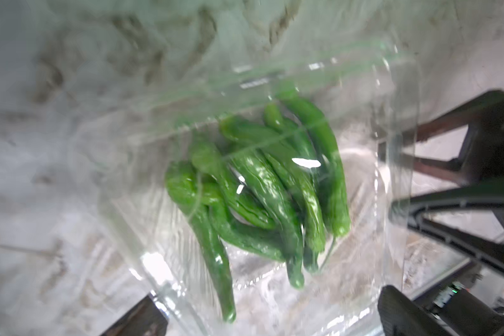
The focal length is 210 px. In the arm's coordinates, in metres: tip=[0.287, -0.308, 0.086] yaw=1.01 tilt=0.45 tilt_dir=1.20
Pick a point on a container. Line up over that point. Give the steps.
Container: at (360, 110)
Where the gripper would land: (249, 244)
Gap right in the image ≈ 0.104 m
Gap up in the image ≈ 0.063 m
Image right, in the arm's axes = (cos(yaw), sin(yaw)) = (cos(1.01), sin(1.01)) = (0.532, 0.847)
Image up, in the arm's axes = (-sin(yaw), cos(yaw)) = (-0.847, 0.532)
Move = gap right × image right + gap up × image up = 0.104 × (0.532, 0.847) + 0.063 × (-0.847, 0.532) = (0.002, 0.122) m
Target = tip + move = (0.287, -0.308) + (0.002, 0.122) = (0.289, -0.186) m
Distance to move = √(0.002² + 0.122²) = 0.122 m
Lined up before moving (within 0.02 m)? 0.122 ≥ 0.02, so no
